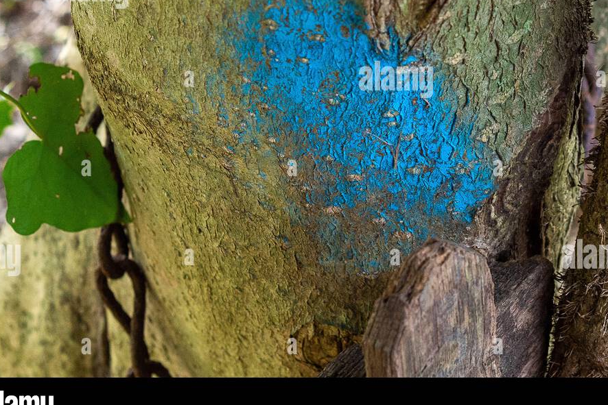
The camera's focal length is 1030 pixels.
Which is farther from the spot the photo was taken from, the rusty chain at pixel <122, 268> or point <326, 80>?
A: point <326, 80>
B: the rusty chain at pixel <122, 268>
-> B
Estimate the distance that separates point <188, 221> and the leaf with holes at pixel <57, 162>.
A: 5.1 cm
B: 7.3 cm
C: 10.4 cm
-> B
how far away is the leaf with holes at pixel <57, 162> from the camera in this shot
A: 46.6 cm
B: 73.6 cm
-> A
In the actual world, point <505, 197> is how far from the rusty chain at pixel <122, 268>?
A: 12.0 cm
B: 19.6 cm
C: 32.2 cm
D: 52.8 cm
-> B
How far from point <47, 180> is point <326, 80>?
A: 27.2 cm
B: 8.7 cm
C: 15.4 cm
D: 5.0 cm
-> C
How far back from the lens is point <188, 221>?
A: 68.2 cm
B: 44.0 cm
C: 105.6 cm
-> B
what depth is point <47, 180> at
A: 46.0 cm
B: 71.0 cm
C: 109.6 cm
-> A
